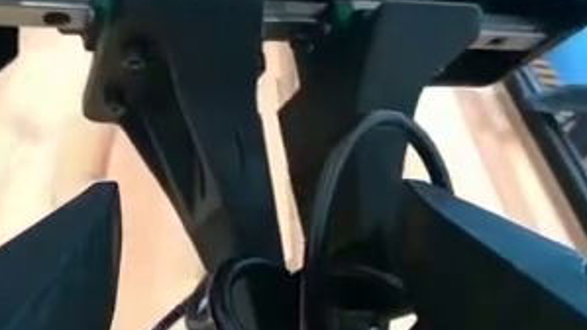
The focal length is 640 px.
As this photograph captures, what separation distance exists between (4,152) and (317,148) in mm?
349

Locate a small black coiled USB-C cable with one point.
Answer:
[360,327]

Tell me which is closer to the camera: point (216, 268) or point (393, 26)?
point (216, 268)

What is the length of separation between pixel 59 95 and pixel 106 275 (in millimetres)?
434

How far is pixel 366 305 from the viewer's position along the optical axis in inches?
5.14

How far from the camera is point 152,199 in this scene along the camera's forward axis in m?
0.442

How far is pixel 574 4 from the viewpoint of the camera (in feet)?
0.573

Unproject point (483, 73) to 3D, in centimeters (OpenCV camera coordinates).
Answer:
(5.5, -2.7, 19.5)

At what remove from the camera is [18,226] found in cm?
39.4

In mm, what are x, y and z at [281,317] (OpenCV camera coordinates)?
(-3, 29, 128)

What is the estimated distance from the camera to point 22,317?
0.198 feet

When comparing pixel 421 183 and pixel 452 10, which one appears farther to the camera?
pixel 452 10

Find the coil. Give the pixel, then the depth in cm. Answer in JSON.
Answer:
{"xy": [271, 309], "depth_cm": 12.7}

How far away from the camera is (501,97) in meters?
0.676

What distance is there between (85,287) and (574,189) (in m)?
0.567

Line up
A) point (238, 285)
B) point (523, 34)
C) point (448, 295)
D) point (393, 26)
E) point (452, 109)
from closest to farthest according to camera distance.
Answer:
point (448, 295) < point (238, 285) < point (393, 26) < point (523, 34) < point (452, 109)

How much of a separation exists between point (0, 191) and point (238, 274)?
1.114ft

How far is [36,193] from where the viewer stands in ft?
1.364

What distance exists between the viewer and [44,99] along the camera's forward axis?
479 mm
